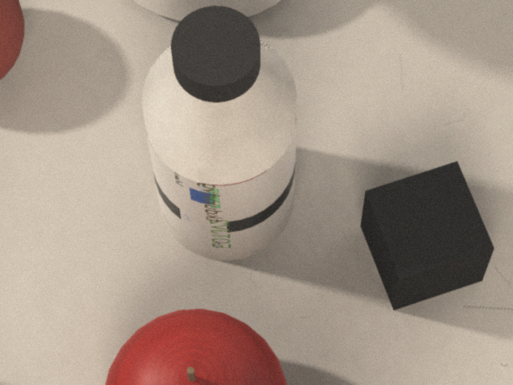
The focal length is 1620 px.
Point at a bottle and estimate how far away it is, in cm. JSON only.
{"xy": [222, 135], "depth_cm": 55.9}
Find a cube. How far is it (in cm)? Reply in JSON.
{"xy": [426, 235], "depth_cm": 61.8}
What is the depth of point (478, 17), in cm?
69.6
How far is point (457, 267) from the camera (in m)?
0.622
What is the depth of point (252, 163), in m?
0.569
